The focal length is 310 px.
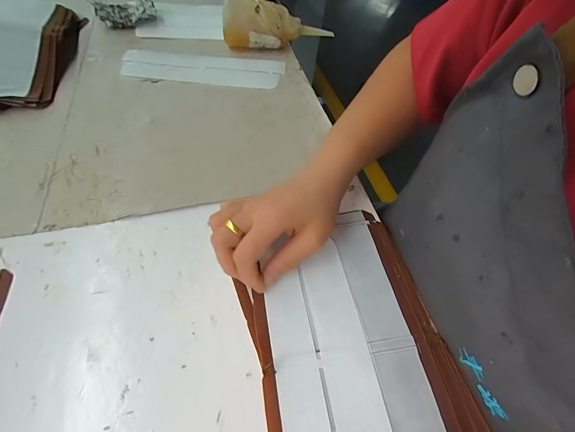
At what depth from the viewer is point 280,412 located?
0.203 m

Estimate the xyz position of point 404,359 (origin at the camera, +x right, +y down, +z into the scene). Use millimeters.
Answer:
(85, 104, 225)

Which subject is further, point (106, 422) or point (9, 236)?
point (9, 236)

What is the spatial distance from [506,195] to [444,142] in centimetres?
6.9

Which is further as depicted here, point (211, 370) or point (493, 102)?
point (211, 370)

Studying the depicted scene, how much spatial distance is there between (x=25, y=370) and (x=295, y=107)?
0.368m

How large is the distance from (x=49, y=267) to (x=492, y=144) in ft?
1.080

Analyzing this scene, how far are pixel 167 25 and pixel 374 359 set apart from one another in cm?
56.7

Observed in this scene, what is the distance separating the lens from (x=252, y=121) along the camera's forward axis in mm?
393

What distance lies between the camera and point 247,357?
227 mm

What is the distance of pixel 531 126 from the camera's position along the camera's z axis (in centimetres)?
14.7

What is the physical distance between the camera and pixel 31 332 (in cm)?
22.5

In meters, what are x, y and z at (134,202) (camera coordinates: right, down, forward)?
(-0.147, -0.013, 0.298)

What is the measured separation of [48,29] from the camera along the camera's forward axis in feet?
1.323

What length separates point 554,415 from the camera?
13.9 centimetres

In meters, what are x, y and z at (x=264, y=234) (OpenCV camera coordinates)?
(-0.017, 0.014, 0.228)

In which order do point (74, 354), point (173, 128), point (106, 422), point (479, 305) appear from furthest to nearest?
1. point (173, 128)
2. point (74, 354)
3. point (106, 422)
4. point (479, 305)

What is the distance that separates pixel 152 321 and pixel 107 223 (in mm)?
106

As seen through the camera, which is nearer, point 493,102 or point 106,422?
point 493,102

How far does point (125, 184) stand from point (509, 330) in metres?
0.328

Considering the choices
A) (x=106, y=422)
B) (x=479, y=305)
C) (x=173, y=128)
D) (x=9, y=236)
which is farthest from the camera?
(x=173, y=128)

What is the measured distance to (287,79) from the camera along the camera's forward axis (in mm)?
441
